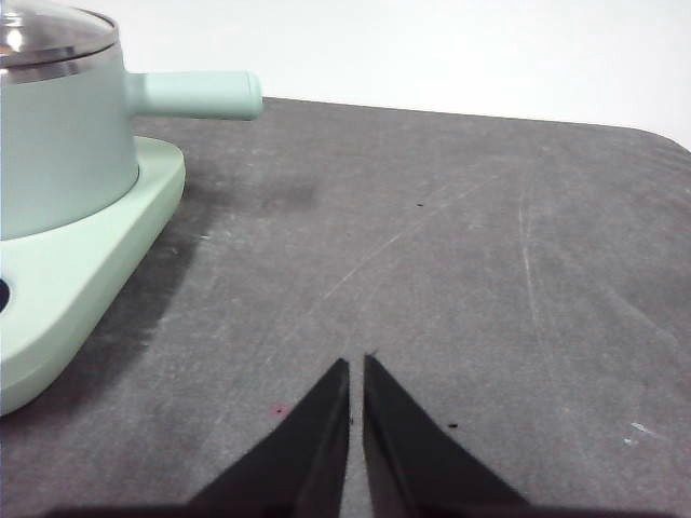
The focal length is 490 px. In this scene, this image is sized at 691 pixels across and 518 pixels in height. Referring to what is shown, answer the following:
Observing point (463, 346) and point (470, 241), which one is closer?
point (463, 346)

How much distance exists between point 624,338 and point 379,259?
175mm

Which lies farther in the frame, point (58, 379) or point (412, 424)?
point (58, 379)

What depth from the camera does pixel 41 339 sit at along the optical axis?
0.21 meters

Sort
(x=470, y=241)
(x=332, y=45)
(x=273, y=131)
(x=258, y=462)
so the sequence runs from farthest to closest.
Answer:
(x=332, y=45), (x=273, y=131), (x=470, y=241), (x=258, y=462)

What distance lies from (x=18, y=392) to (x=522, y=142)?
0.58 metres

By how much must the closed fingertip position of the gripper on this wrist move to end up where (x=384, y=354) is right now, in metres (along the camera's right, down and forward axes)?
(0.017, 0.028, 0.167)

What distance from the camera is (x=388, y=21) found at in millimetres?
632

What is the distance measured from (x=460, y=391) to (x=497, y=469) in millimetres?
48

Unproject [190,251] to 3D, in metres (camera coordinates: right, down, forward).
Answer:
(-0.121, -0.004, 0.359)

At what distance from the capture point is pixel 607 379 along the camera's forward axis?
289mm

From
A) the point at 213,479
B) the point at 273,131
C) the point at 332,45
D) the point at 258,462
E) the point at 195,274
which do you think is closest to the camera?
the point at 258,462

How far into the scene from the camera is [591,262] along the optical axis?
396 millimetres

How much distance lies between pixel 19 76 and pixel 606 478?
0.34m

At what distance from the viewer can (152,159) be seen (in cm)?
35.2

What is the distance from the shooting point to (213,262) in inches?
13.80

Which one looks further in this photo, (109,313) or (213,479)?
(109,313)

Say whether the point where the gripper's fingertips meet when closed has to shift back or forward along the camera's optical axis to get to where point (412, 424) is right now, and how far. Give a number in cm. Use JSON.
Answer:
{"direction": "back", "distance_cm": 3.6}

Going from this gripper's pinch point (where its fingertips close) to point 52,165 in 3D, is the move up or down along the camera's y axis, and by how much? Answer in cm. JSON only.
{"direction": "up", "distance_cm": 7.8}

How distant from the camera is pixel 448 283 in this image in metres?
0.36

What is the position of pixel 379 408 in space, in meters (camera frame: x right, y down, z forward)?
(0.005, 0.029, 0.094)

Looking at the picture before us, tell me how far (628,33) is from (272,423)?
66.1 cm

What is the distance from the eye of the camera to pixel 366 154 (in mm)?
547

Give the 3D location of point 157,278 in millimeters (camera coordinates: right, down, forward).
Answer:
(-133, 15, 329)

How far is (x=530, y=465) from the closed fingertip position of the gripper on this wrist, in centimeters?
15.9

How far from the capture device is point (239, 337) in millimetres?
291

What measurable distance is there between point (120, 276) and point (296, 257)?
12.8 cm
